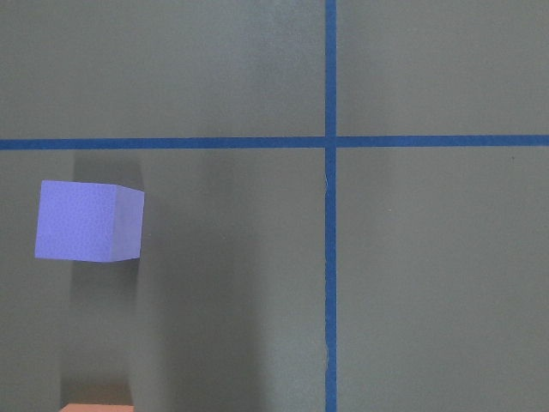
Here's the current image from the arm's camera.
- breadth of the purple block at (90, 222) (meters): 0.081
